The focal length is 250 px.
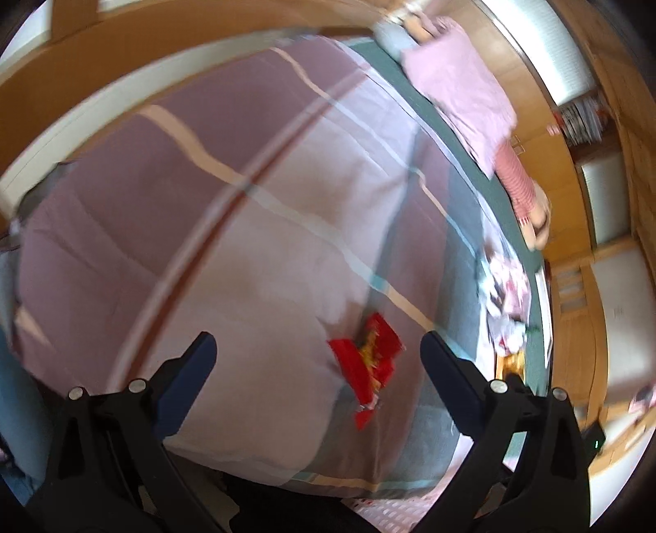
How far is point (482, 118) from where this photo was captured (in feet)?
1.87

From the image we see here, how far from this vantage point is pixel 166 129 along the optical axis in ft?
0.48

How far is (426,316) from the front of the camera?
27.7 centimetres

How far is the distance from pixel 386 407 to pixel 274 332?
0.14m

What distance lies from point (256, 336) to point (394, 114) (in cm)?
42.6

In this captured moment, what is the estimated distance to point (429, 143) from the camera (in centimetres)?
43.2

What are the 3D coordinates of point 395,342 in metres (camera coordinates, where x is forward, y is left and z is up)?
(0.203, -0.067, -0.068)

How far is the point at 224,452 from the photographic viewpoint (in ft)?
0.42

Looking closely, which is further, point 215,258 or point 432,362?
point 215,258

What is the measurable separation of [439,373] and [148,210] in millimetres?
188

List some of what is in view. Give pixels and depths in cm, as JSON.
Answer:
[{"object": "red snack wrapper", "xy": [369, 361], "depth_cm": 17.3}, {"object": "plaid quilt", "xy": [246, 230], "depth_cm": 18.0}]

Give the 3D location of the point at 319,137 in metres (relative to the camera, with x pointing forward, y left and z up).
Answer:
(0.251, -0.001, 0.137)

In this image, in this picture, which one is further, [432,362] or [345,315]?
[345,315]

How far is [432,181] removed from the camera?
38.4 centimetres

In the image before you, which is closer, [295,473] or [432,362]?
[432,362]

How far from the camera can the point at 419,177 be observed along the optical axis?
354 millimetres

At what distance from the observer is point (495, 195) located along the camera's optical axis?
68.1 centimetres

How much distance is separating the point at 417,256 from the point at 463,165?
435 mm
